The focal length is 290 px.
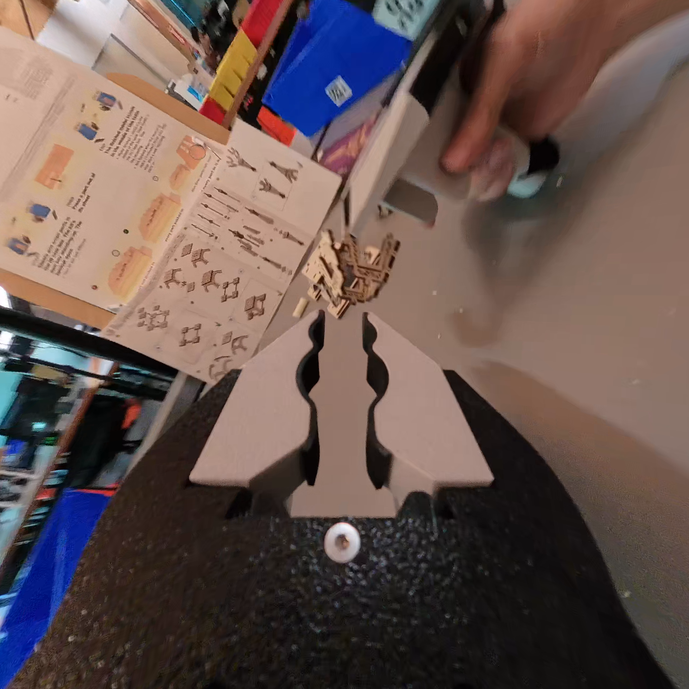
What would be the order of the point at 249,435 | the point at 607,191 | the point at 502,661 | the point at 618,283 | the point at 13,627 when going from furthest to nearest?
the point at 13,627 → the point at 607,191 → the point at 618,283 → the point at 249,435 → the point at 502,661

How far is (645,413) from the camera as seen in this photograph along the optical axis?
13.3 cm

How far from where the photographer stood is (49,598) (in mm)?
460

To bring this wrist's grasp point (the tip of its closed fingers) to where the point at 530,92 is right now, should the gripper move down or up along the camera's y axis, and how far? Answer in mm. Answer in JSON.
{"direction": "up", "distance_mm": 135}

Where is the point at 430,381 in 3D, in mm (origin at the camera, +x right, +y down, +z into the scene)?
(27, 12, 92)

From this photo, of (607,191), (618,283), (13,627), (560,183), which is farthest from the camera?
(13,627)

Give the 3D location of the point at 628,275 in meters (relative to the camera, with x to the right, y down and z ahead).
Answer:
(0.153, -0.037, 0.156)

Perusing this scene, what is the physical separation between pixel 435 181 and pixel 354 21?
41.5 centimetres

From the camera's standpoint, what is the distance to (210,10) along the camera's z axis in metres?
1.75

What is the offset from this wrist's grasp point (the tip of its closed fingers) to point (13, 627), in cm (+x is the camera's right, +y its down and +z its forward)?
(-49.2, 43.6, 27.7)

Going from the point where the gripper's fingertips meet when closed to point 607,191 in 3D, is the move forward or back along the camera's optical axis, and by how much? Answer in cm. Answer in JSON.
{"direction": "forward", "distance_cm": 2.5}

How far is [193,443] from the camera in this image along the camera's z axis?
0.07 metres

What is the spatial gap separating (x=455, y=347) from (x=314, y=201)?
31.3cm

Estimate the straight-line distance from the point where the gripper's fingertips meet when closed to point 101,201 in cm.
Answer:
44.0

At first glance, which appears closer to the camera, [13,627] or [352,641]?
[352,641]

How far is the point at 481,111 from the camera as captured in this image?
0.15 m

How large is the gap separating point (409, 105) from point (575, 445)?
0.18 m

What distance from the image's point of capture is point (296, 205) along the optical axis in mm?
413

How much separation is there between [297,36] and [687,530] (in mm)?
854

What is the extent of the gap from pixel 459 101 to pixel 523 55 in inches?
1.36

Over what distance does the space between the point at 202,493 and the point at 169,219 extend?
1.510ft

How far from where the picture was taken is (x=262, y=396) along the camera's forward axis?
85 mm

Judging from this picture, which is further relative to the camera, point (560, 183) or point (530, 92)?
point (560, 183)

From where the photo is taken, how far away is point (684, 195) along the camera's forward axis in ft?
0.50

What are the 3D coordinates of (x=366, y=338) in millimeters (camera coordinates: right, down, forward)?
(9, -3, 123)

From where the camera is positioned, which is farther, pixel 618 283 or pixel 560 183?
pixel 560 183

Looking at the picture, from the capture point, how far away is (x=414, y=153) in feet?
0.48
